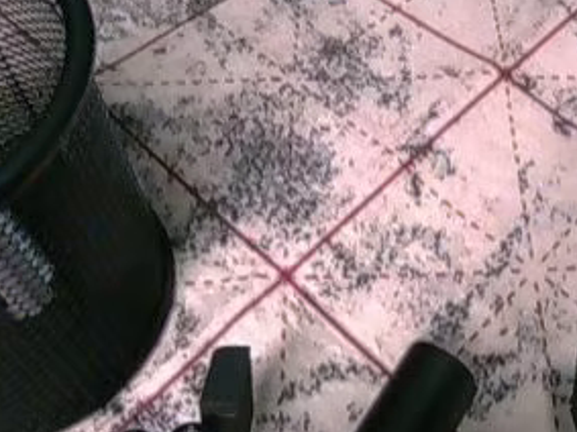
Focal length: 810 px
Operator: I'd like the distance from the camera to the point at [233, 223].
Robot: About 24.0 cm from the camera.
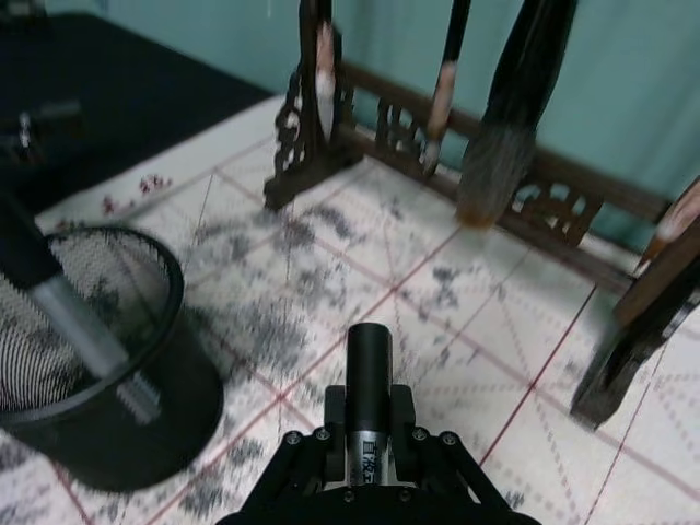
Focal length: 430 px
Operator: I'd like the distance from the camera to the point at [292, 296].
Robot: About 27.7 cm from the camera.
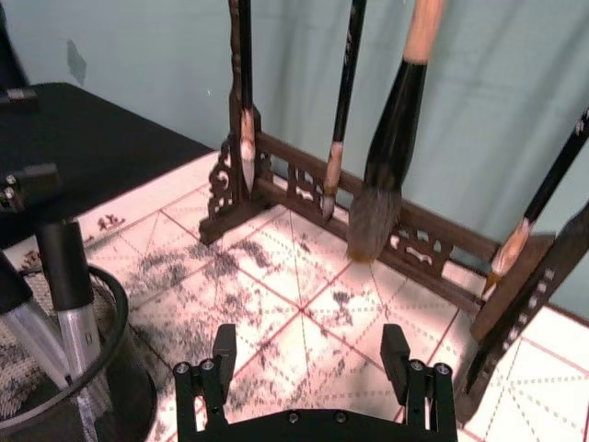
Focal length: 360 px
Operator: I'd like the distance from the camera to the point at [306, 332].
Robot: About 27.9 cm from the camera.
